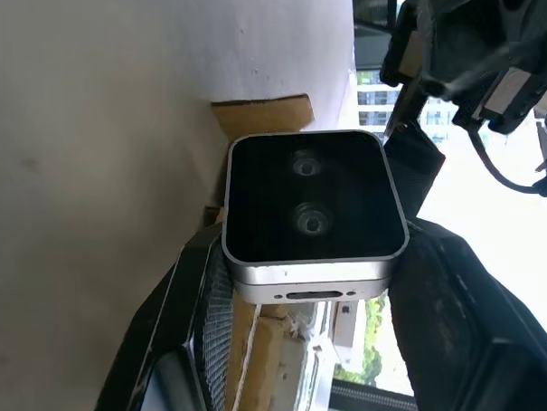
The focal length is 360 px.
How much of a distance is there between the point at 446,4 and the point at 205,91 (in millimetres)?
115

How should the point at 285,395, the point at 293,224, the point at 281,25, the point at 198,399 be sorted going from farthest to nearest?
the point at 281,25 > the point at 285,395 > the point at 293,224 > the point at 198,399

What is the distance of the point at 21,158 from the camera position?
8.6cm

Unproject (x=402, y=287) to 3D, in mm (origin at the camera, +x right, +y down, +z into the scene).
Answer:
(30, 19, 82)

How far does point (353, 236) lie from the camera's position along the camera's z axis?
0.09 metres

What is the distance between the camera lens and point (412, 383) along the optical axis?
7.7 centimetres

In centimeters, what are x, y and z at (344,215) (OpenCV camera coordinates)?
(1.8, 0.3, 9.0)

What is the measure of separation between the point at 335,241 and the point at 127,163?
7.3 cm

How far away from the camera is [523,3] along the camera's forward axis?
7.0cm

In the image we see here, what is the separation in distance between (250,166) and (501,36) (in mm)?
65

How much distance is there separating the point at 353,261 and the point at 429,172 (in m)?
0.10

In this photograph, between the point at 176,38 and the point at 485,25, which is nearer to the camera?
the point at 485,25

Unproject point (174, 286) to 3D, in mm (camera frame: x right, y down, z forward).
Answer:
(-19, 15, 68)

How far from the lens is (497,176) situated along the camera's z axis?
18.8 cm

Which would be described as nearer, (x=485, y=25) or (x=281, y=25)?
(x=485, y=25)

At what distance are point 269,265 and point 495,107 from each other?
10.7 cm

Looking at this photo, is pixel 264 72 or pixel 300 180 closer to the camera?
pixel 300 180

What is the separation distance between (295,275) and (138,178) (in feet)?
0.22

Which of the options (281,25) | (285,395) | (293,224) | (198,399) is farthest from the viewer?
(281,25)

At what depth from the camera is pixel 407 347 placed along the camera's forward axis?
0.08m

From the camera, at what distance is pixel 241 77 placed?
0.20m

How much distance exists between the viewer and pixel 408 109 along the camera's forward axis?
15.6 centimetres

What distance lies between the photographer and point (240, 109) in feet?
0.53
